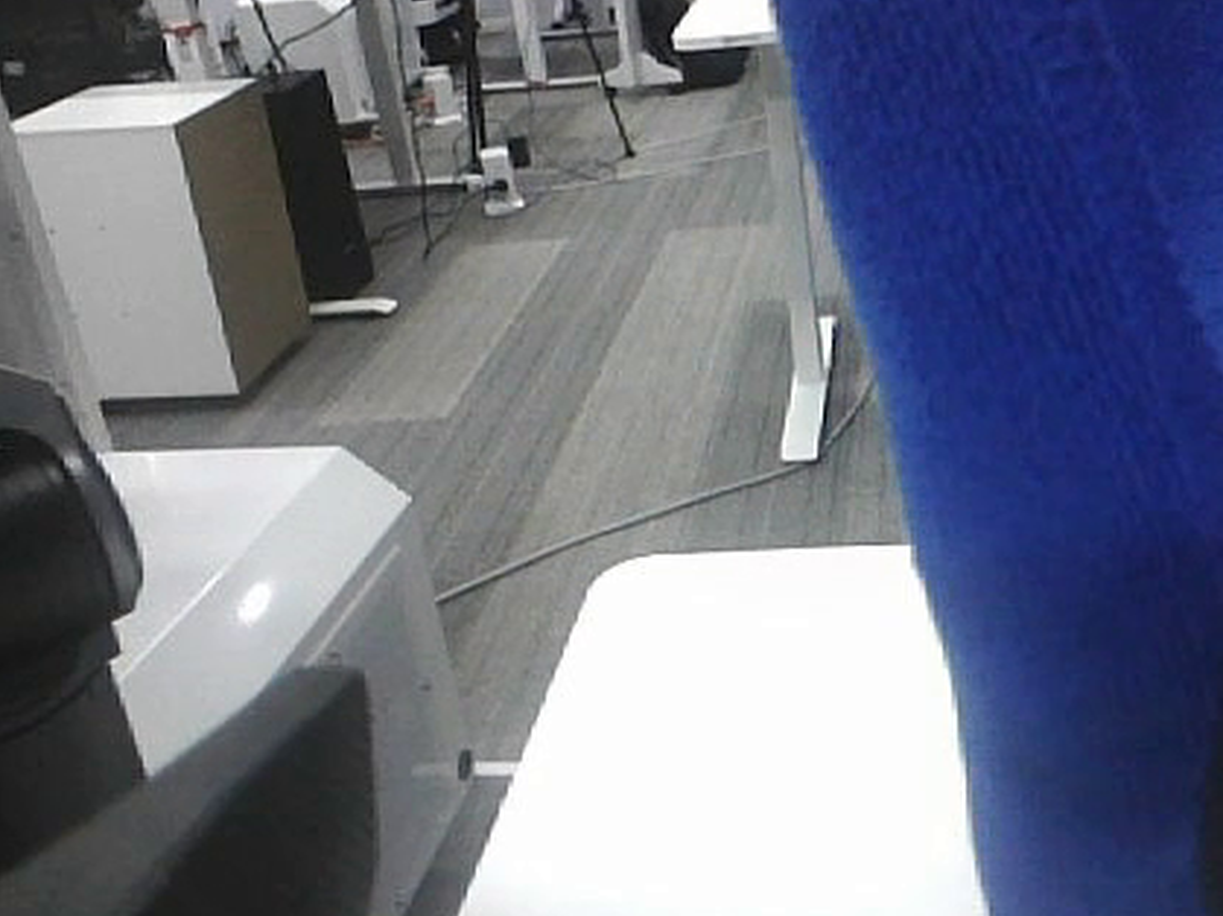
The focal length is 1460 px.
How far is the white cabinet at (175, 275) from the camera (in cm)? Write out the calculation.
True span ≈ 52.4 cm
Opposite edges: (133, 87), (203, 397)
Span in the image = √((203 − 133)² + (397 − 87)²) = 318 px
Distance from the camera = focal length × true span / span in the image = 1460 × 52.4 / 318 = 240.6 cm
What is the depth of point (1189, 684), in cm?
12.4
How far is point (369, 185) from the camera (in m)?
3.30
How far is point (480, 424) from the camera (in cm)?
212.3
